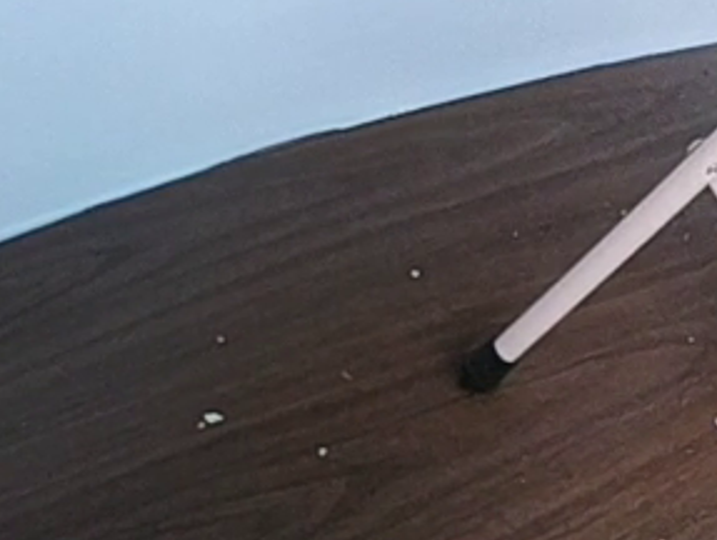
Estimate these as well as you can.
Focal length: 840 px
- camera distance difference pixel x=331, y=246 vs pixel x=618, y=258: 127 millimeters
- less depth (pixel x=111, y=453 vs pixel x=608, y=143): pixel x=111, y=453
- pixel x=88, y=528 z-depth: 344 millimeters
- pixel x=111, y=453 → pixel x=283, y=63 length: 260 millimeters
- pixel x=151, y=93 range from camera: 476 millimeters
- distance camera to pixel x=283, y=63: 506 millimeters
